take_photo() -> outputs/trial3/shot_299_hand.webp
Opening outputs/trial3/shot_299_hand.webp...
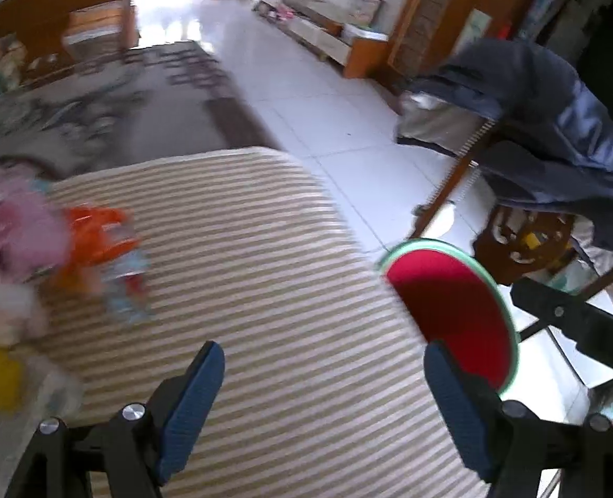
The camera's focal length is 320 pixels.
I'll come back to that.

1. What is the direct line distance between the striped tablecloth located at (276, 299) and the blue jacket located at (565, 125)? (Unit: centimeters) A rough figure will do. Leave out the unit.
49
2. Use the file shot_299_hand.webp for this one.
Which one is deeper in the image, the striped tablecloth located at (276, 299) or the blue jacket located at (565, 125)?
blue jacket
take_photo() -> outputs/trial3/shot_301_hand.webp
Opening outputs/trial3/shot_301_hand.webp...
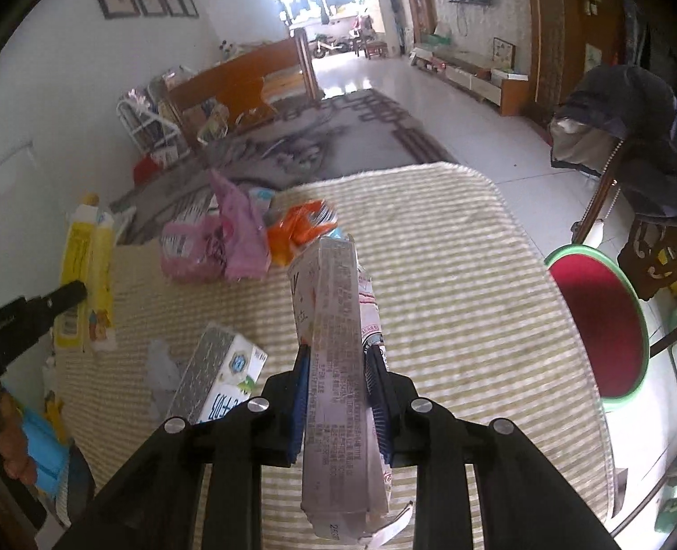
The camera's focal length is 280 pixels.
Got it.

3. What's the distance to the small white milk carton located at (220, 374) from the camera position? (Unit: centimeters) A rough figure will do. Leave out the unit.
18
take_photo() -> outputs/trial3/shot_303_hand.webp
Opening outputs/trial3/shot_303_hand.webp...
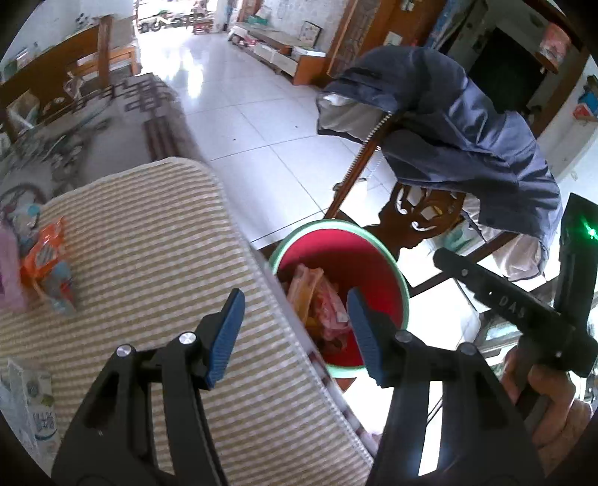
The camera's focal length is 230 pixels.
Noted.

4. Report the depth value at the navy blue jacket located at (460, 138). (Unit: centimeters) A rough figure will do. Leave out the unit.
31
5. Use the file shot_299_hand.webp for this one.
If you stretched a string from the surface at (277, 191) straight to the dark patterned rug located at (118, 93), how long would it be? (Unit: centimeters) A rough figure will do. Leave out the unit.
32
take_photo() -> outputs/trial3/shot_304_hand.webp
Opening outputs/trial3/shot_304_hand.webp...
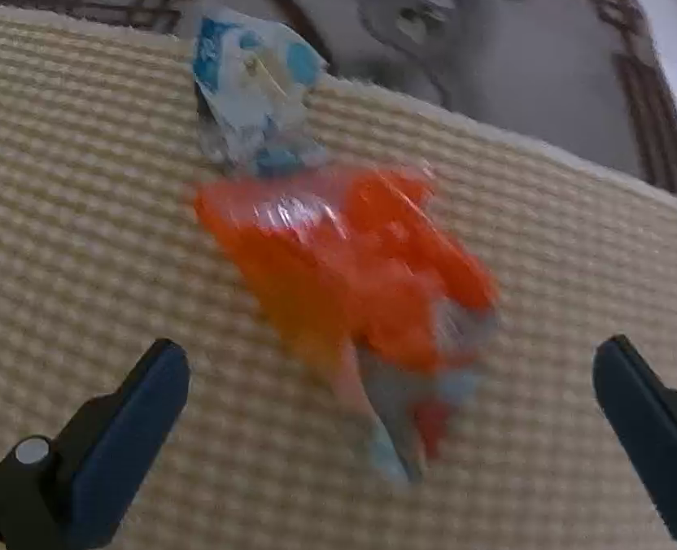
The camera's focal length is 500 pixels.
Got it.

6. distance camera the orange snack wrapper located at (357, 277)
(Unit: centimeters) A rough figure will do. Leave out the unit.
16
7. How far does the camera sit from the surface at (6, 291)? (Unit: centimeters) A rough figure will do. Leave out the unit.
19
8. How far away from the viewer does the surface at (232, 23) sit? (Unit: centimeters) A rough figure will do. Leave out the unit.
22
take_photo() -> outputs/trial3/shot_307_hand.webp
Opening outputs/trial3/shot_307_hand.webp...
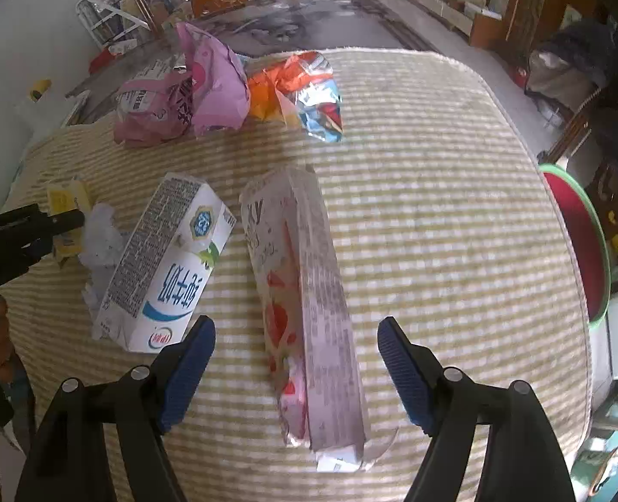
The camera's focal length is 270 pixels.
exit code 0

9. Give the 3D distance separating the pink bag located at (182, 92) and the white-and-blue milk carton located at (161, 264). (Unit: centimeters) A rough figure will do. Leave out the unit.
17
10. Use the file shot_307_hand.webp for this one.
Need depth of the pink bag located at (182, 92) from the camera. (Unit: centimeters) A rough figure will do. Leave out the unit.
19
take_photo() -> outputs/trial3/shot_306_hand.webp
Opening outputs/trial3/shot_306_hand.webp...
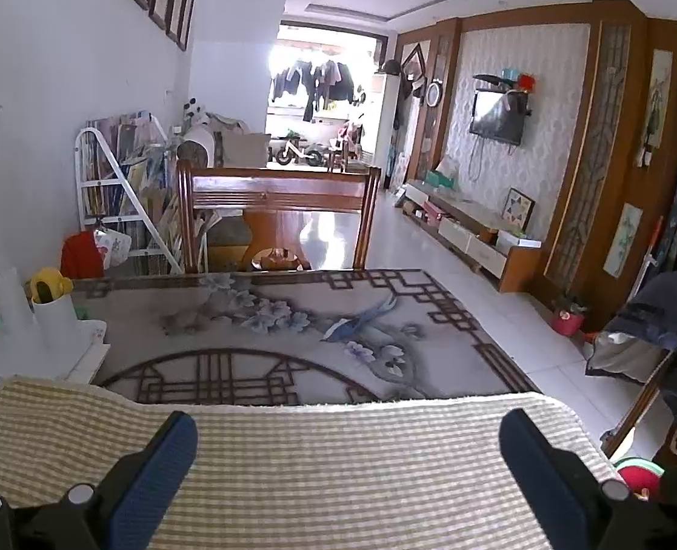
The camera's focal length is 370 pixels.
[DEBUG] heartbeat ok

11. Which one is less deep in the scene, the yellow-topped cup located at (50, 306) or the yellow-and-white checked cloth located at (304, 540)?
yellow-and-white checked cloth
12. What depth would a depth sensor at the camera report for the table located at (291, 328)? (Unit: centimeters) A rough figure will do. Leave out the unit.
57
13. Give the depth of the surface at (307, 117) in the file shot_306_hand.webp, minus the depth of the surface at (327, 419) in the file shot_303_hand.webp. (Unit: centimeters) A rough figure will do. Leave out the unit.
499
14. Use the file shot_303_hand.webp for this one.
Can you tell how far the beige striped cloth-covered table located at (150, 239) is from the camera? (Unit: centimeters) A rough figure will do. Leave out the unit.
21
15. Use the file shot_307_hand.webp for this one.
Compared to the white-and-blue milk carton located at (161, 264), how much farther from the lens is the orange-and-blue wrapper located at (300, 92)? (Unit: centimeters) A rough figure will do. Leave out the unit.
5
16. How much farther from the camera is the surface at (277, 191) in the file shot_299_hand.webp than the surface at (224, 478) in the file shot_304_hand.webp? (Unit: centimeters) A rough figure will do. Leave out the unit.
15
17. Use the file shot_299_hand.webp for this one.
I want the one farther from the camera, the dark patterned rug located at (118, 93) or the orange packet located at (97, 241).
dark patterned rug
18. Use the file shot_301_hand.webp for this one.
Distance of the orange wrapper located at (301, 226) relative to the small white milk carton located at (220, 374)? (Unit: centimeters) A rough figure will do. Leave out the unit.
15
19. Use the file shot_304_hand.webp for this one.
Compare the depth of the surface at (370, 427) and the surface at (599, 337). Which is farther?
surface at (599, 337)
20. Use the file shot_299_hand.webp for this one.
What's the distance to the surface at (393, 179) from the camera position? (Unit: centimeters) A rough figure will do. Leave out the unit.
164
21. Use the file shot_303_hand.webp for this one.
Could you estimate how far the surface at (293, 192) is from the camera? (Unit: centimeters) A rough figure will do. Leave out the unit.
131
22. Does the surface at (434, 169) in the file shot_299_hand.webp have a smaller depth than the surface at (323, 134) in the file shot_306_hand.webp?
Yes
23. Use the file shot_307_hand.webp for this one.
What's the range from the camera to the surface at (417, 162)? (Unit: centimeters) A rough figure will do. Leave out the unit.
19
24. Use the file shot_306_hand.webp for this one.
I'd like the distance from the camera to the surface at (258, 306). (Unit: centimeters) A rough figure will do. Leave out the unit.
62
